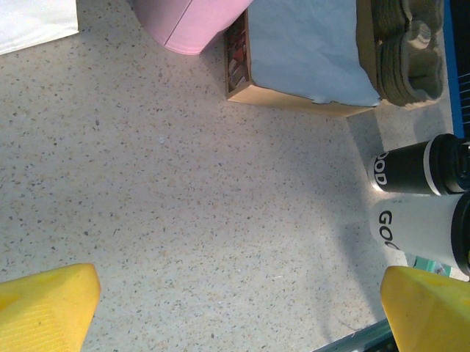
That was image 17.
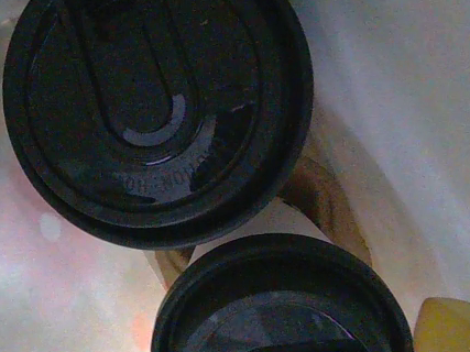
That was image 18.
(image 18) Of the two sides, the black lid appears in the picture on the left.
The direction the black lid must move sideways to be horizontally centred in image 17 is left.
